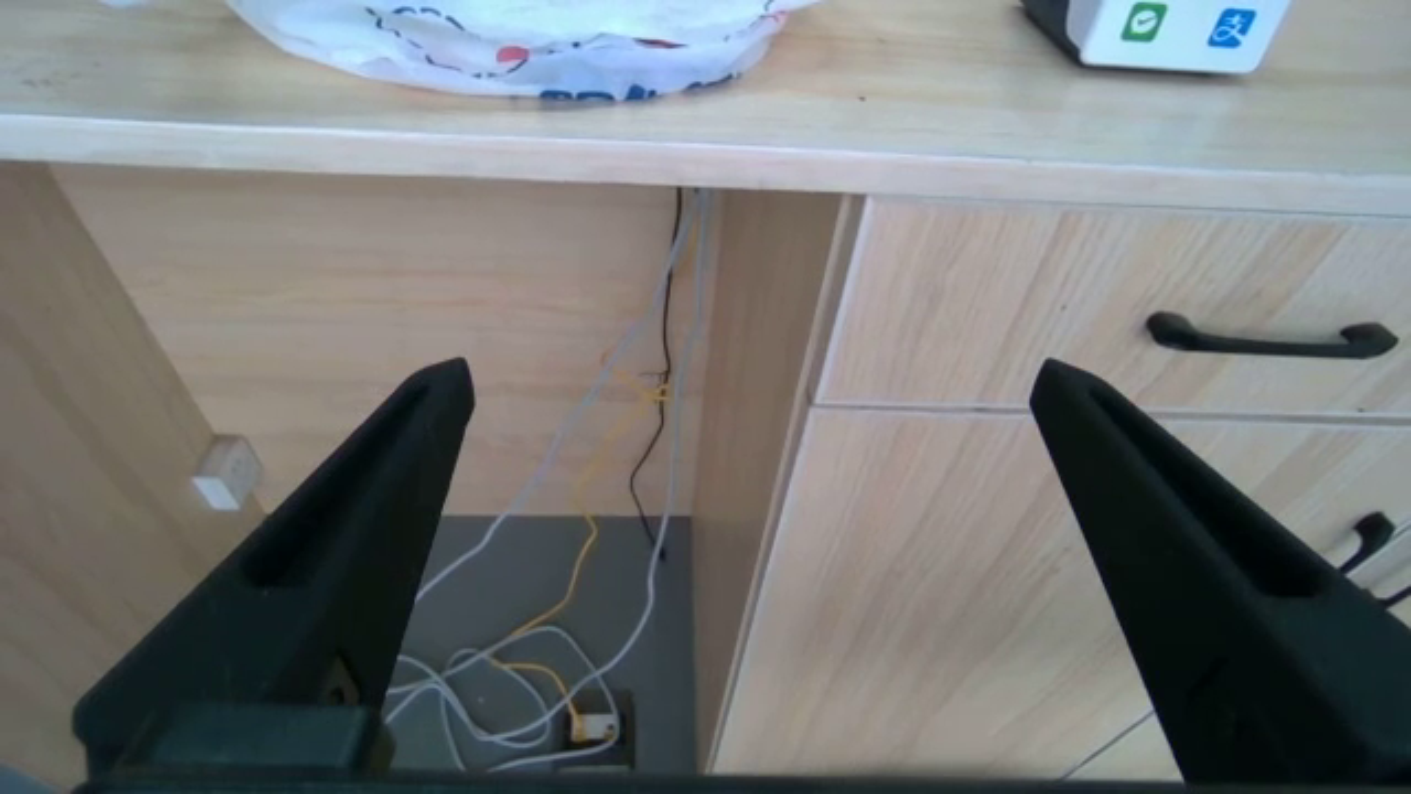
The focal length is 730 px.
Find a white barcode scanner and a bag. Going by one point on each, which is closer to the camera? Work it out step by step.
White barcode scanner: pixel (1129, 34), depth ~ 34.0 cm
Bag: pixel (512, 47), depth ~ 28.8 cm
Compare the depths: 28.8 < 34.0
Closer to the camera: bag
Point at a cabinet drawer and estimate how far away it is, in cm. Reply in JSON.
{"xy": [993, 287], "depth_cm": 34.5}
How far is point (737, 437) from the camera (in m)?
0.641
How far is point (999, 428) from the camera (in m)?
0.410
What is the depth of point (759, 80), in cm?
32.5
